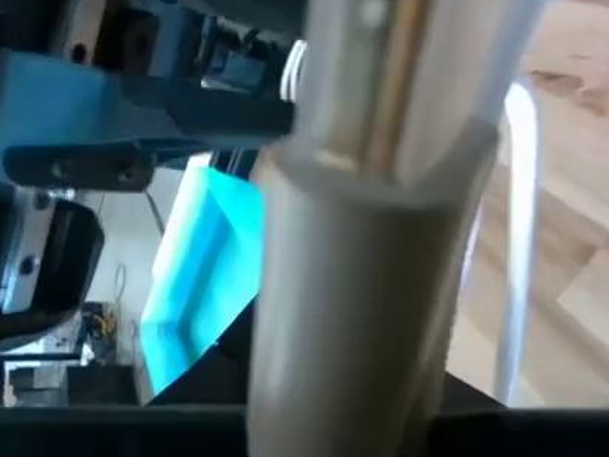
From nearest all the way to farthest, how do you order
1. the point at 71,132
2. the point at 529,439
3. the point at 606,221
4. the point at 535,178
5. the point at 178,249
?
the point at 529,439 < the point at 71,132 < the point at 606,221 < the point at 535,178 < the point at 178,249

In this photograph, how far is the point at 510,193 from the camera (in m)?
0.286

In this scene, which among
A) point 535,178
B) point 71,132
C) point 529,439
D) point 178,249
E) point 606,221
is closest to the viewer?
point 529,439

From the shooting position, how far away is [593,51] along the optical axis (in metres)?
0.257

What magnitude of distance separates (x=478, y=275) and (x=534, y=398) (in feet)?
0.239

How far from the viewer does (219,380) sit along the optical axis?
62 millimetres

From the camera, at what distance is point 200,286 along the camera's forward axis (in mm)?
603

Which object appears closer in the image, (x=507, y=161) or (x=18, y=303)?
(x=18, y=303)

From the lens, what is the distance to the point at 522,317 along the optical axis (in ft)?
0.896

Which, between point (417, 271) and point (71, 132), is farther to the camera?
point (71, 132)

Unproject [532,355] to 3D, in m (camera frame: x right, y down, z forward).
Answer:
(0.122, 0.068, 0.266)

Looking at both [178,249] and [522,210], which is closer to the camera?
[522,210]

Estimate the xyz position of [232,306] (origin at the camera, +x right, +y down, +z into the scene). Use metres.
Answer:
(-0.083, 0.089, 0.542)

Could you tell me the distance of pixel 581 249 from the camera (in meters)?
0.252

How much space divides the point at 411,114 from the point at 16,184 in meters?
0.097

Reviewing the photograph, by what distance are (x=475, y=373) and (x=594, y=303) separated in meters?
0.080

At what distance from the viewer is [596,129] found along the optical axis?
25.2cm

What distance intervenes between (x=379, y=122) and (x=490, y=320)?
0.880ft

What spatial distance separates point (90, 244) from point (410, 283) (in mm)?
135

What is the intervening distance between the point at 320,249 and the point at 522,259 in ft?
0.845

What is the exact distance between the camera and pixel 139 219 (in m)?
3.629

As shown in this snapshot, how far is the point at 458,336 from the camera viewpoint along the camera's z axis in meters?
0.304

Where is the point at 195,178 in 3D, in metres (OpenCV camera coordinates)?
(-0.119, -0.054, 0.513)
